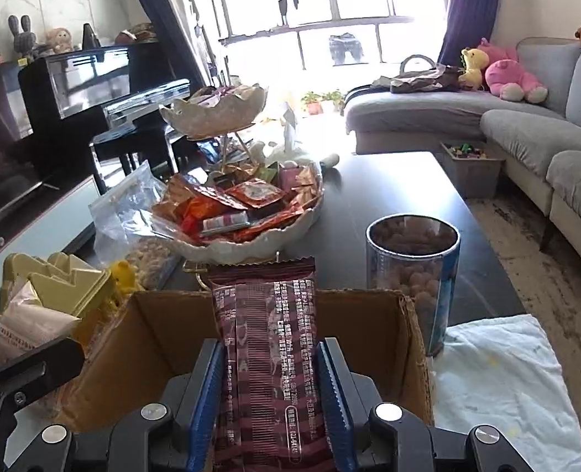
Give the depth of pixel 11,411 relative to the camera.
7.0 cm

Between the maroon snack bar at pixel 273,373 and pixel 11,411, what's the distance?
9.1 cm

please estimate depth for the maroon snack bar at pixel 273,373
10.4 cm

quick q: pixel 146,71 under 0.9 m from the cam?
no

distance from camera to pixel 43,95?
131.5 cm

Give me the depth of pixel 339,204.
71.0 cm

